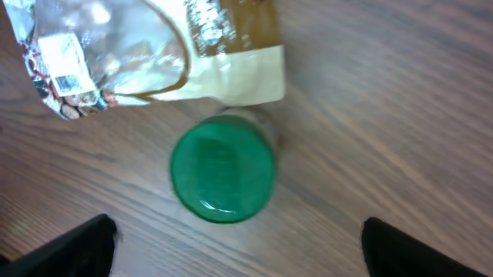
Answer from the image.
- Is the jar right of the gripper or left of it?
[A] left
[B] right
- A
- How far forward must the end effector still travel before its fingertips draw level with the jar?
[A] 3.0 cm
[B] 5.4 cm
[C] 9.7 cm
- B
